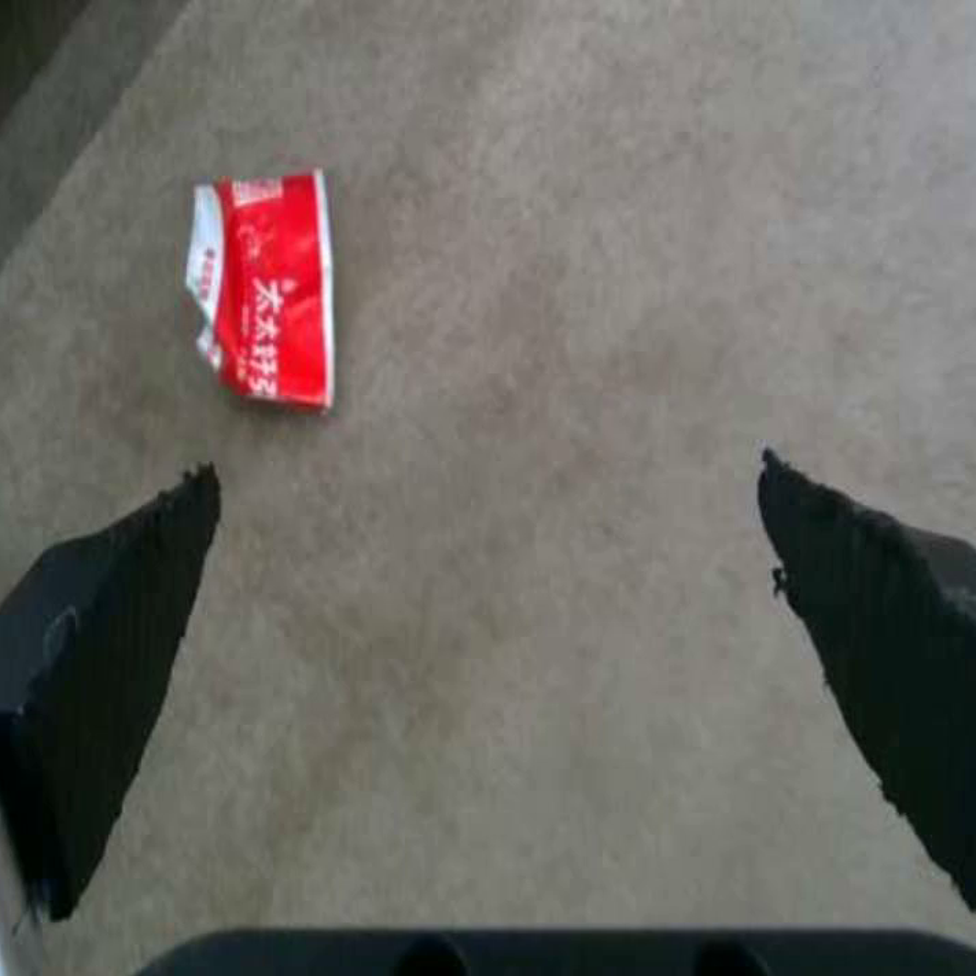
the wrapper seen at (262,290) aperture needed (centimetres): 9.9
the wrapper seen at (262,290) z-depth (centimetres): 48.9
